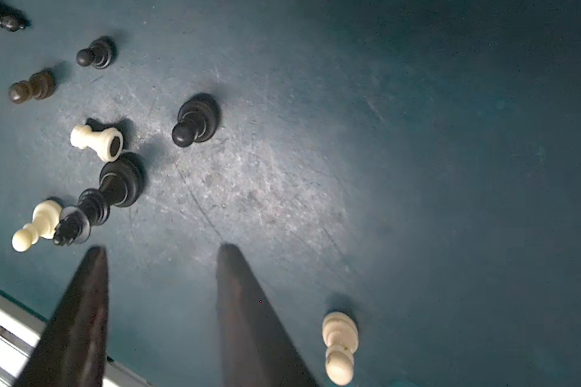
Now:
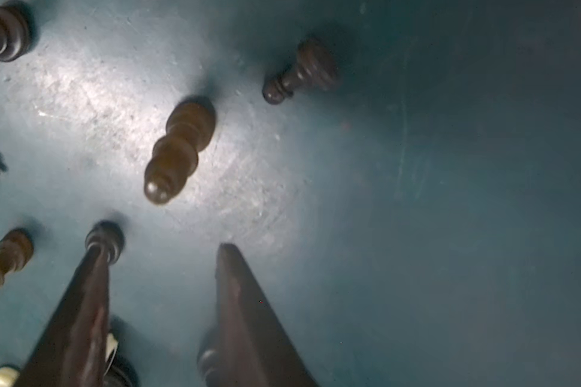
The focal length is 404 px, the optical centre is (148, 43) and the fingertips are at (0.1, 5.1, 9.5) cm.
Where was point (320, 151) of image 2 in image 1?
out of view
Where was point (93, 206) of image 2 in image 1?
[92, 28]
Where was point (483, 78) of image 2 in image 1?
out of view
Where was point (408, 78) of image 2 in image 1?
out of view
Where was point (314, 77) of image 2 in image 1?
out of view
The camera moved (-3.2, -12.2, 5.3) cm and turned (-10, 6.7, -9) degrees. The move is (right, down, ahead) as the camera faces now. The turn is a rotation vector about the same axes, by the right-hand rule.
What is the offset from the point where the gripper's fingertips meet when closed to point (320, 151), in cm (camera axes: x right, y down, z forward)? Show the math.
Match in image 1: out of view, so can't triangulate
Estimated depth ≈ 14.1 cm
Right of the camera ≈ 6.0 cm
Down from the camera ≈ 3.5 cm
From the fingertips = (right, down, depth) - fingertips = (6.0, 3.5, 14.1) - (0.1, 5.1, 9.5) = (5.9, -1.6, 4.6) cm
Would closing now pinch that exact spot? no
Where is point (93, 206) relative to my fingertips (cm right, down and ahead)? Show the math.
Match in image 1: (92, 28)
Lens distortion: small
Corrected for the turn = (92, 28) rotated by (10, -6.7, 9) degrees = (50, -58)
Disparity in y = -58 - 206 = -264 px
Pixels from centre = -58 - 43 = -101 px
Depth = (focal length × move down - pixels from centre × move ahead) / disparity = (404 × (-12.2) - (-101) × 5.3) / (-264) = (-4928.8 - (-535.3)) / (-264) = -4393.5 / (-264) = 16.6 cm
Right of the camera ≈ -2.3 cm
Down from the camera ≈ 6.3 cm
From the fingertips = (right, down, depth) - fingertips = (-2.3, 6.3, 16.6) - (0.1, 5.1, 9.5) = (-2.4, 1.2, 7.1) cm
Would closing now pinch that exact spot? no
